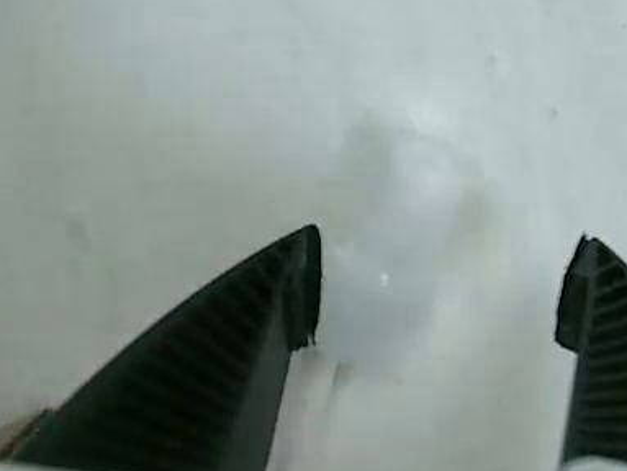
Find the real distance, not the image one, between pixel (x=167, y=249) and pixel (x=149, y=89).
Answer: Looks like 3.7 cm.
Has pixel (x=149, y=89) got more than 27 cm of space between it and the camera? (yes/no)
Answer: no
What distance separates pixel (x=107, y=69) from the camera?
Answer: Depth: 16.5 cm.
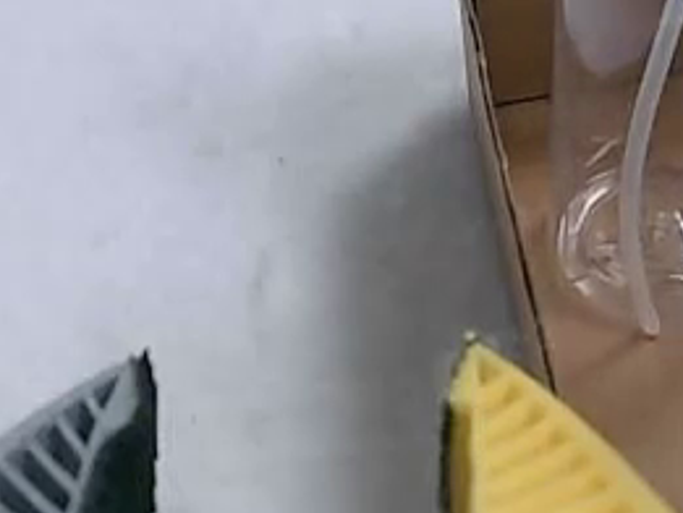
Find the real distance, not the image one, between pixel (x=433, y=249) and pixel (x=336, y=304).
Answer: Looks like 2.9 cm.
Has pixel (x=372, y=511) got more than 60 cm of space between it and the camera? (yes/no)
Answer: no
What distance separates pixel (x=228, y=461) from the camera?
Answer: Depth: 27.6 cm.
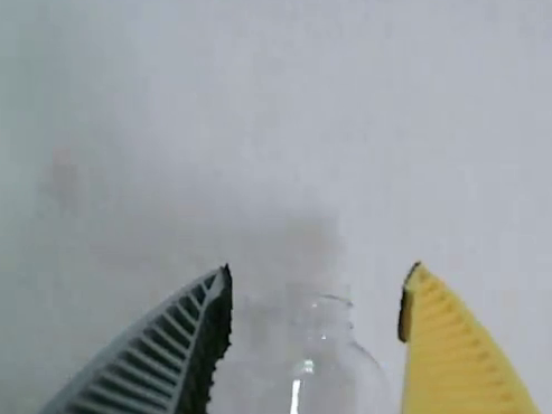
Find the real distance, not the image one, between pixel (x=405, y=213) and pixel (x=446, y=200).
Answer: Looks like 1.3 cm.
Has pixel (x=396, y=318) got more than 30 cm of space between it and the camera? (yes/no)
Answer: no
What distance separates pixel (x=405, y=213) from the camera?
Answer: Depth: 16.8 cm.
